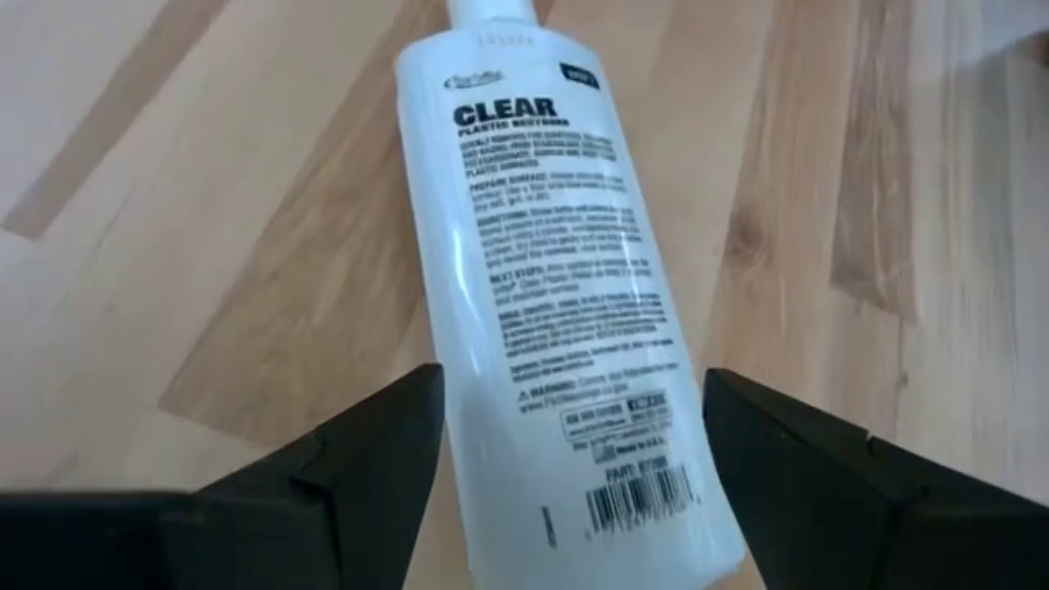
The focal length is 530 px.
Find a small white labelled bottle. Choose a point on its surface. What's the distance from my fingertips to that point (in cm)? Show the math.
Where the fingertips would meet: pixel (576, 389), depth ≈ 10.9 cm
Small white labelled bottle: pixel (564, 295), depth ≈ 12.5 cm
Forward = object depth - fingertip depth = 12.5 - 10.9 = 1.6 cm
Right of the fingertips ≈ -0.1 cm
Down from the fingertips ≈ -1.9 cm
Total distance = √(forward² + right² + down²) = √(1.6² + (-0.1)² + (-1.9)²) = 2.5 cm
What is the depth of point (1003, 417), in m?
0.196
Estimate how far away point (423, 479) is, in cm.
9.2
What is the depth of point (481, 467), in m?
0.115
